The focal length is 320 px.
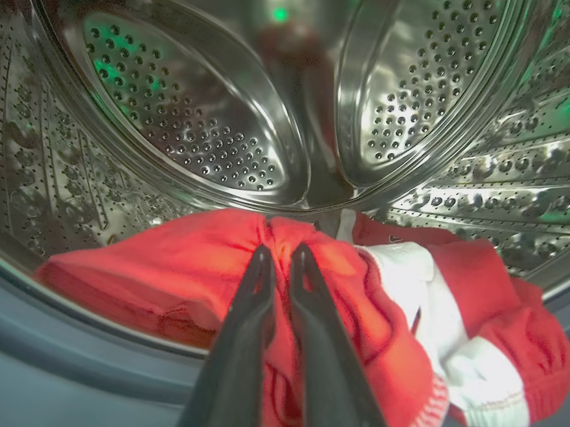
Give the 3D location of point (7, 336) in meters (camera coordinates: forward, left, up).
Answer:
(0.129, 0.121, -0.053)

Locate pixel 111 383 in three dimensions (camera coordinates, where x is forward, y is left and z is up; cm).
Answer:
(14.6, 8.3, -8.2)

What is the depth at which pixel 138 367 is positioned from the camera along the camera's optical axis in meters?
0.158

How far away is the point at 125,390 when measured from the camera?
14.6 centimetres

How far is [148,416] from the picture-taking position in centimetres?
14.0

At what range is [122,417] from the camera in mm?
136

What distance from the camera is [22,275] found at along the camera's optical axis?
14.9cm

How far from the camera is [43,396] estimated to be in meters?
0.124

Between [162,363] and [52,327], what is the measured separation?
0.186 feet

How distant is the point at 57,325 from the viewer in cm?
15.0

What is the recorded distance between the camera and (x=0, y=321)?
0.430 feet

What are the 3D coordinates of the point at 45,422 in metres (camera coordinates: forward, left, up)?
(0.117, 0.095, -0.083)

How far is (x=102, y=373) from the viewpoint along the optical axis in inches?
5.78
